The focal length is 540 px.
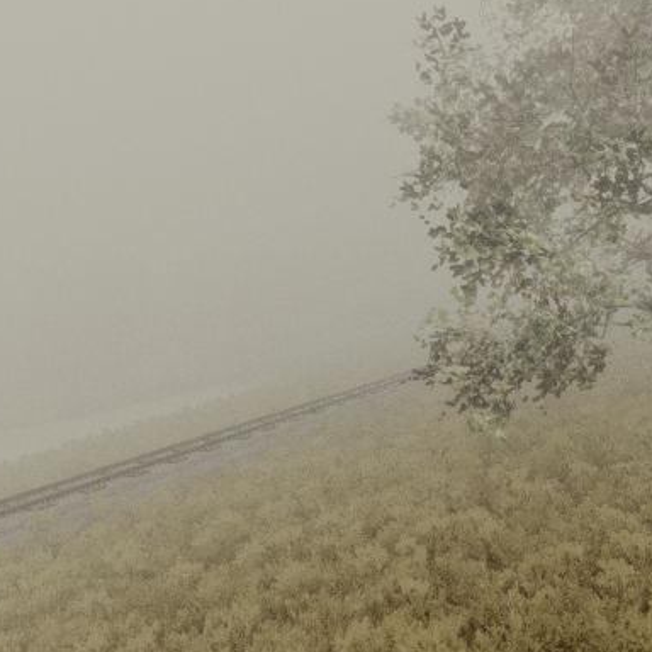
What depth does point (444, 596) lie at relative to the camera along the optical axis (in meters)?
6.69

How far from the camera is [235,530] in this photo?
1021 cm

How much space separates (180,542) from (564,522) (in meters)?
6.97

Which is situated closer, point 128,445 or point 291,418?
point 291,418

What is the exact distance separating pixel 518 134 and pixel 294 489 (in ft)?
29.5

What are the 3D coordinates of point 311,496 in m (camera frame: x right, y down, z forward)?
(-0.23, 3.64, 11.55)

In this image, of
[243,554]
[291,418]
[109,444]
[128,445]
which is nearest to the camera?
[243,554]

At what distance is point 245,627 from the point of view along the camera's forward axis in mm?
7279

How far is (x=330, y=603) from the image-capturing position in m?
6.62

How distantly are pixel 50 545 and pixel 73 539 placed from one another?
46 cm

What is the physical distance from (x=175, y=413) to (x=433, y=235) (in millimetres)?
28290

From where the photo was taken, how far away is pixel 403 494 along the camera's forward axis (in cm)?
1038

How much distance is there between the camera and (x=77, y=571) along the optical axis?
10.2 m

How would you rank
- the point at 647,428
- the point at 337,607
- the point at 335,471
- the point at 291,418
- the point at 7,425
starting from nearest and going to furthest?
the point at 337,607 → the point at 647,428 → the point at 335,471 → the point at 291,418 → the point at 7,425

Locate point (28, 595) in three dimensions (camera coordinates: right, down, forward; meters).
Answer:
(-4.73, 4.41, 9.59)

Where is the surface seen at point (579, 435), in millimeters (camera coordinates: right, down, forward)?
(6104, 2653, 12145)

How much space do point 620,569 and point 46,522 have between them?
1212 cm

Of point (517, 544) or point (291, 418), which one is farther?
point (291, 418)

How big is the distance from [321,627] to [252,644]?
4.07 ft

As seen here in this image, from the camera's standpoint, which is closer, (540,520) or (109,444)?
(540,520)

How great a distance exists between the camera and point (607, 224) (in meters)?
8.19
